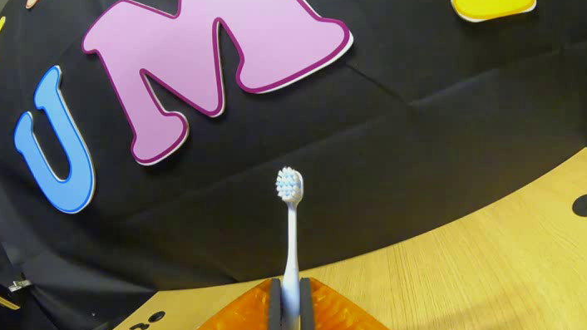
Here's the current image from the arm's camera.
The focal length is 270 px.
The nearer to the camera, of point 151,38 and point 139,215, is point 151,38.
Looking through the camera, point 352,226 is about 0.380 m away.
Between point 74,205 and point 436,153, the one lying at greater depth is point 74,205.
A string stretched from point 352,226 to point 151,38 would measure 0.430 m.
The camera sees point 454,153 at a depth of 0.305 m.
The segment joining point 436,153 and point 76,90 has a length of 0.595 m.
Point 76,90 appears at a camera distance of 0.352 m.
Straight-line distance, point 454,153 to point 139,215: 0.528 m.
